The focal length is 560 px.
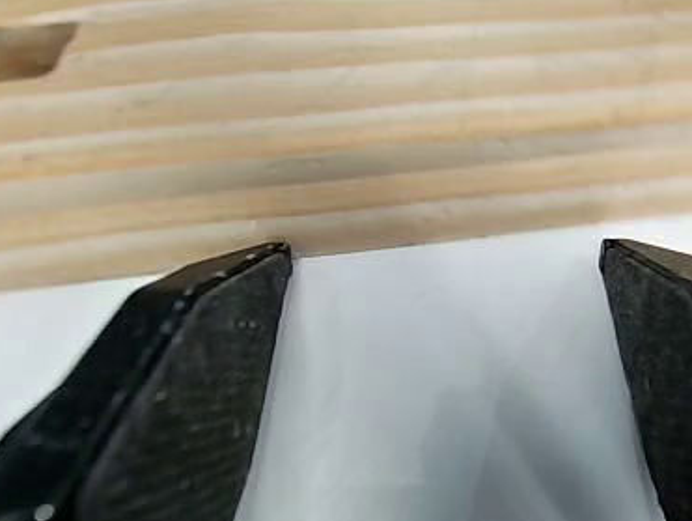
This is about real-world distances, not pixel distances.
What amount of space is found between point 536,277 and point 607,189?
0.024m

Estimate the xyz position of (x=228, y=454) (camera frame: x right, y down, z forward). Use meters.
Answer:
(-0.015, 0.025, 0.078)

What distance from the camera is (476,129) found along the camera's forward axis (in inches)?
4.21

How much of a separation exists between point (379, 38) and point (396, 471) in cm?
8.6

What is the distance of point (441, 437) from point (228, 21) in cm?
9.6

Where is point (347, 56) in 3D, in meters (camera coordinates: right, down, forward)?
(0.001, -0.043, 0.119)

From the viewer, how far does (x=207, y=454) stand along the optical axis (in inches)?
2.87

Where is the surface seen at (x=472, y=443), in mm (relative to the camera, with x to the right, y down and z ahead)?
(20, 29, 88)

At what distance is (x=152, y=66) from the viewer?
126 mm

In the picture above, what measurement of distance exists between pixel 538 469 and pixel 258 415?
0.043 meters

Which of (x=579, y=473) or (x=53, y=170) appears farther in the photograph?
(x=53, y=170)

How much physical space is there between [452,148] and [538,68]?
26mm

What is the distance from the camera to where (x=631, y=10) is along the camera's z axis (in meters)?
0.111

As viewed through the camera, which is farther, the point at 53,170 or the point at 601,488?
the point at 53,170

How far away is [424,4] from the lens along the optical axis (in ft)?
0.400

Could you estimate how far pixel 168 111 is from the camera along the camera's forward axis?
0.398 feet

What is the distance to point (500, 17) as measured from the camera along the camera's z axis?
4.62 inches

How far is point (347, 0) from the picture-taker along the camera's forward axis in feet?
0.409

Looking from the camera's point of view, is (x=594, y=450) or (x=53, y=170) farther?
(x=53, y=170)

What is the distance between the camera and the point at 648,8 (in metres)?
0.111

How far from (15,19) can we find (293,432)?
11.3 centimetres
